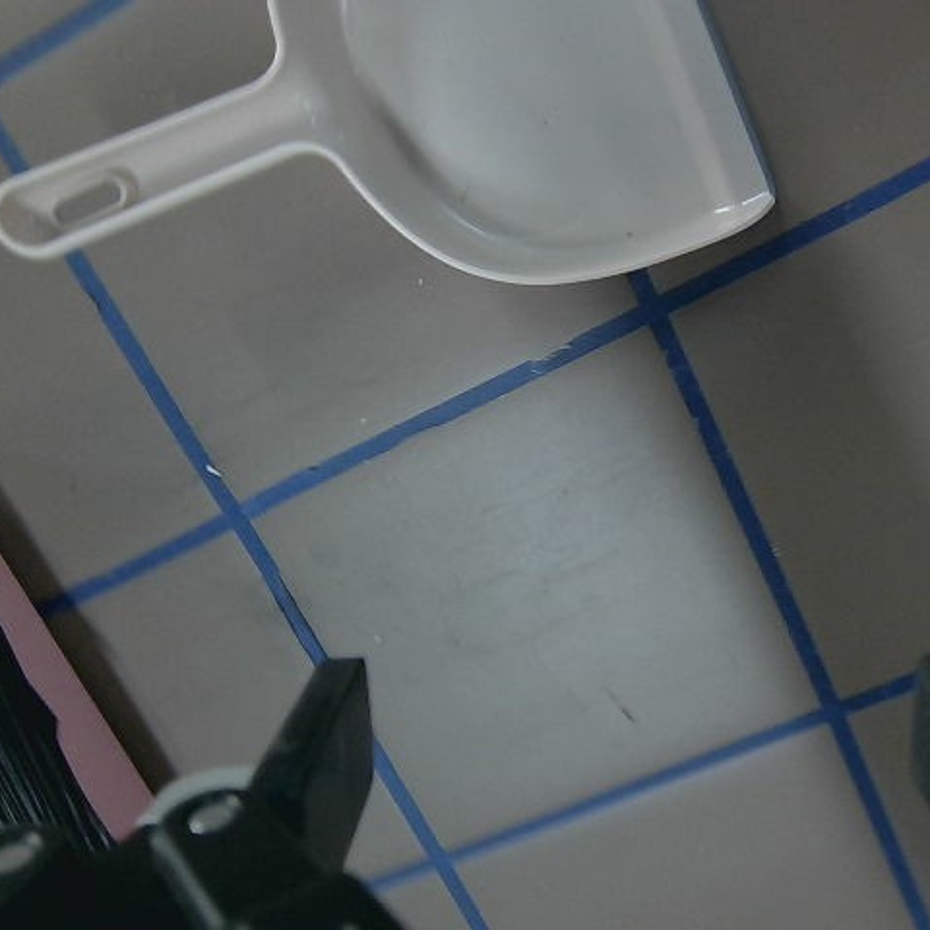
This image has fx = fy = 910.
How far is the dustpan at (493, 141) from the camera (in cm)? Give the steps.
Physical size ≈ 29.0 cm
Edges: (109, 141), (754, 141)
Size in pixels = 754 − 109 = 645 px
Distance = focal length × physical size / size in pixels = 910 × 29.0 / 645 = 40.9 cm
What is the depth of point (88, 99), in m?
0.418
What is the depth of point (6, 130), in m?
0.423
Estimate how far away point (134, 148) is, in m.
0.404
